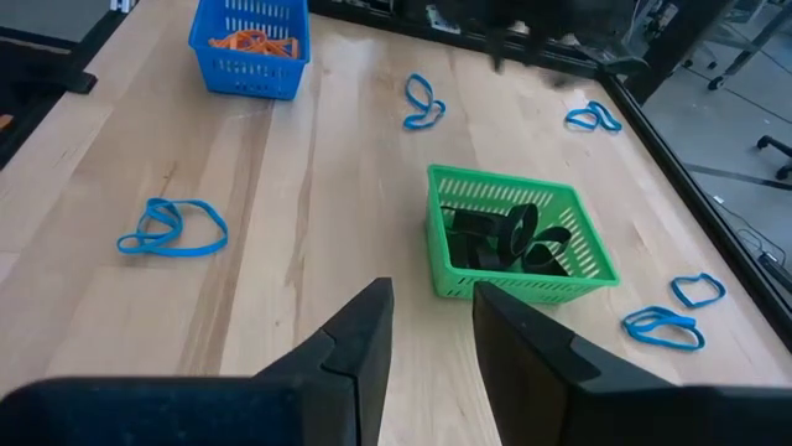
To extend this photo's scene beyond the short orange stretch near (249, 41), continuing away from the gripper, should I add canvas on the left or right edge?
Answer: left
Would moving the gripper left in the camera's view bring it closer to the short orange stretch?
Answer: yes
